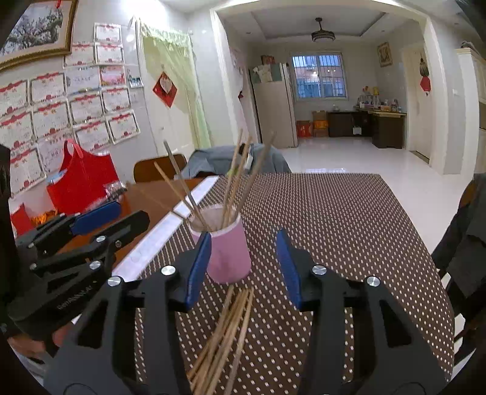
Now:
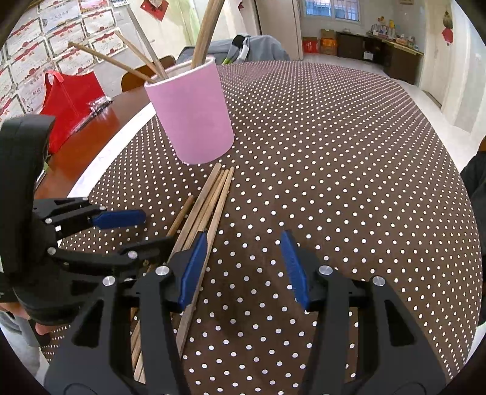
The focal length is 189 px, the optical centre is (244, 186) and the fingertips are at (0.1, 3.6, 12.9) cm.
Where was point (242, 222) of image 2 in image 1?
[263, 325]
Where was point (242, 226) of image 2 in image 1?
[263, 327]
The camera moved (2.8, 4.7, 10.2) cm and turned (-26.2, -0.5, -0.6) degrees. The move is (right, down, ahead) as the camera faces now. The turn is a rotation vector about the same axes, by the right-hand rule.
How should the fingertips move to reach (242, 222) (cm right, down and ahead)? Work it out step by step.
Same point in image 1: (263, 325)
Lens distortion: too large to triangulate
Estimated depth ≈ 16.4 cm
Right of the camera = (x − centre x) × depth ÷ focal length = (242 − 244) × 16.4 ÷ 189 = -0.2 cm
Down from the camera = (y − centre y) × depth ÷ focal length = (222 − 186) × 16.4 ÷ 189 = 3.1 cm
Offset = (right, down, depth) − fingertips = (-0.2, 3.1, 16.4) − (0.1, 3.6, 12.9) = (-0.3, -0.5, 3.5) cm
Between the fingers? no
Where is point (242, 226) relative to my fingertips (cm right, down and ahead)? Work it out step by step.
Same point in image 1: (263, 327)
Lens distortion: too large to triangulate
Estimated depth ≈ 16.2 cm
Right of the camera = (x − centre x) × depth ÷ focal length = (242 − 244) × 16.2 ÷ 189 = -0.2 cm
Down from the camera = (y − centre y) × depth ÷ focal length = (226 − 186) × 16.2 ÷ 189 = 3.4 cm
Offset = (right, down, depth) − fingertips = (-0.2, 3.4, 16.2) − (0.1, 3.6, 12.9) = (-0.3, -0.2, 3.3) cm
Between the fingers? no
